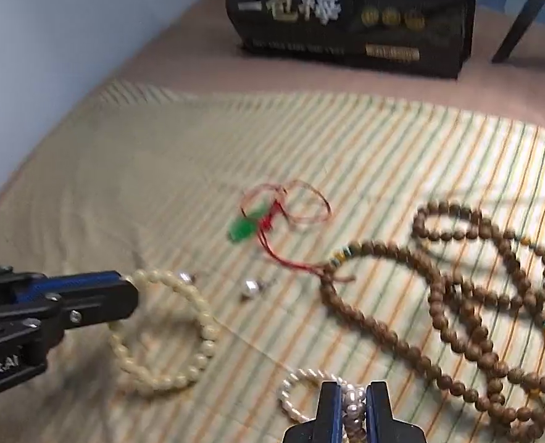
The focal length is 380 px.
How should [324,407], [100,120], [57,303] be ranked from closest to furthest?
1. [324,407]
2. [57,303]
3. [100,120]

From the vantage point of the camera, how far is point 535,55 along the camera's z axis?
11.71 inches

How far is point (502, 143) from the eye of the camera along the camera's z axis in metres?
0.218

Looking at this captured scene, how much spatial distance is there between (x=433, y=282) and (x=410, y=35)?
0.715ft

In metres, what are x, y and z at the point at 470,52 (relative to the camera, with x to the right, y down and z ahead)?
(0.177, -0.174, 0.308)

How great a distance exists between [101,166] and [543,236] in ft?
1.128

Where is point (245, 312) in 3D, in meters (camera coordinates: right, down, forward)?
(-0.014, 0.046, 0.191)

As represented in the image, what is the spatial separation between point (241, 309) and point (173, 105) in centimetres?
23.8

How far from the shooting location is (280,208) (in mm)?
228

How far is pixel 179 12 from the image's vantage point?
1.807ft

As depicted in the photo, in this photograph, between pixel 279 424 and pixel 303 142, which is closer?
pixel 279 424

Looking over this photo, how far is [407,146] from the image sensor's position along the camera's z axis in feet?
0.772

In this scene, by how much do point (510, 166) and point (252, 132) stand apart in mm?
183

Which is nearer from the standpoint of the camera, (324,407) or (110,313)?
(324,407)

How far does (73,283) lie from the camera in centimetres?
15.6

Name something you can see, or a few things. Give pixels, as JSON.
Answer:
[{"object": "white pearl necklace", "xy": [300, 382]}, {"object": "bracelet", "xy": [204, 345]}, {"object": "long brown bead necklace", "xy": [460, 318]}]

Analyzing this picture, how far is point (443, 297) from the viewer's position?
15.8 cm

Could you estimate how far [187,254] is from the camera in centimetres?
22.8
